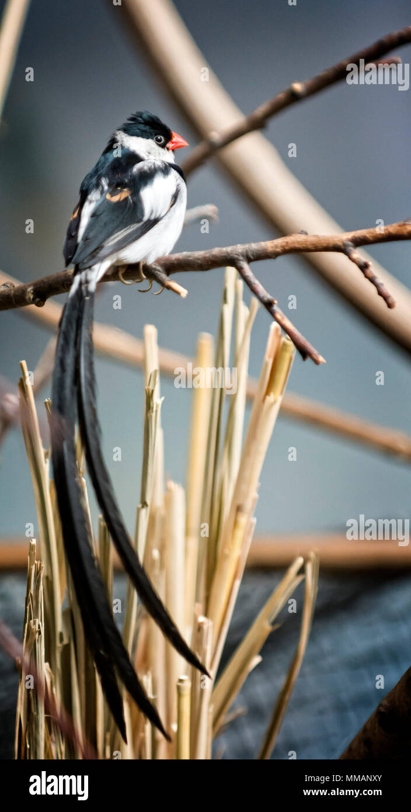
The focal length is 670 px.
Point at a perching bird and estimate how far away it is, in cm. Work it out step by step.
Location: (100, 243)
Opposite edges: (124, 736), (139, 112)
Span in pixels = √((139 - 124)² + (736 - 112)²) = 624 px
Real span ≈ 30.9 cm
Depth = focal length × real span / span in pixels = 670 × 30.9 / 624 = 33.2 cm
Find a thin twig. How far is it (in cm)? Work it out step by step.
Location: (278, 313)
Opposite edges: (237, 262), (317, 363)
Span in pixels = √((317 - 237)² + (363 - 262)²) = 129 px
Real span ≈ 5.8 cm
Depth = focal length × real span / span in pixels = 670 × 5.8 / 129 = 30.1 cm
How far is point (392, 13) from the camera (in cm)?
51.0
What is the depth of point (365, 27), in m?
0.52
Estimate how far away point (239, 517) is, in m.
0.35
